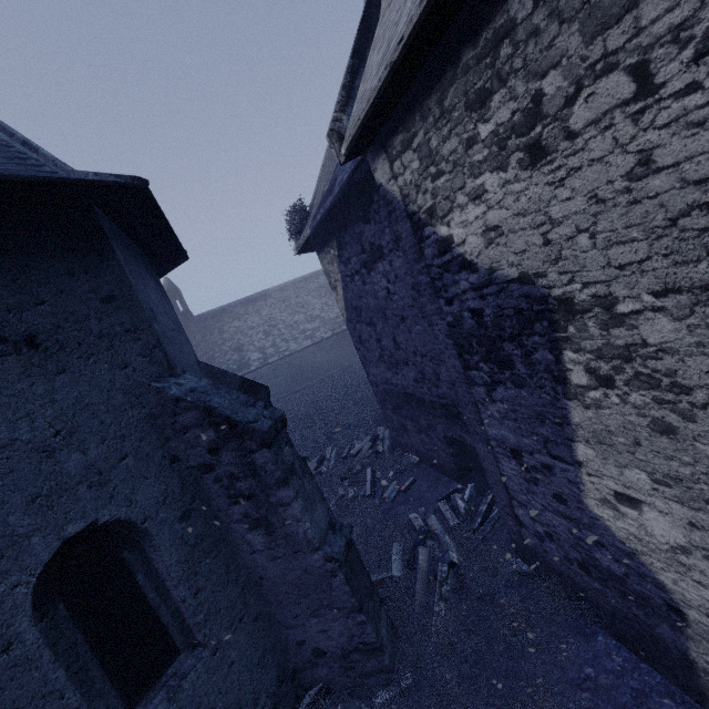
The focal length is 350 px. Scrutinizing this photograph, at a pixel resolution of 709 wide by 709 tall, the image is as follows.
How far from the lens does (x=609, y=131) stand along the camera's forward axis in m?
2.26

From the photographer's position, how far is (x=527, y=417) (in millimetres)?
4141

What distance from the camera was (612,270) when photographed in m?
2.60

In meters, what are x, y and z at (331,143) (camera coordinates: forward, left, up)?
(4.76, 0.30, 2.83)

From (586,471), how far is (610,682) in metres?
2.63

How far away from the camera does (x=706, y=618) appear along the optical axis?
3.12 m

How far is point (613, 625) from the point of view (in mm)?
4336

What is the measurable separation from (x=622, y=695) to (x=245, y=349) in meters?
29.1

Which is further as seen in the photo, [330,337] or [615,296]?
[330,337]

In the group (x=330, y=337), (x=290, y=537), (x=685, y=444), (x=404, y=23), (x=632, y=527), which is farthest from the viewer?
(x=330, y=337)

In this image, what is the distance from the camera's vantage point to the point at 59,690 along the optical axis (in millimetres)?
3039

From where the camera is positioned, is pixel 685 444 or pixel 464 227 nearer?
pixel 685 444

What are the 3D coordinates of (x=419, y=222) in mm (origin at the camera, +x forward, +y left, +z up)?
(4453, -814, 1663)

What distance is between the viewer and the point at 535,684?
13.3 ft

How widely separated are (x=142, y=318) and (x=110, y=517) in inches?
88.0

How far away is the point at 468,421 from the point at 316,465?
289 inches

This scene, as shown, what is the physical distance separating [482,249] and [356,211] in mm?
4265

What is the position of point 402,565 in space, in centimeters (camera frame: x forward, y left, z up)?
(635, -86, -378)

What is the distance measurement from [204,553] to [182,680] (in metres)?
1.19

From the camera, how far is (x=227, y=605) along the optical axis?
434 centimetres

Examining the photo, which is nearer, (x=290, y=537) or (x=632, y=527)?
(x=632, y=527)

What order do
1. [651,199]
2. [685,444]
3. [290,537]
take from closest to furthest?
[651,199] → [685,444] → [290,537]

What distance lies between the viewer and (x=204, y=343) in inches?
1208
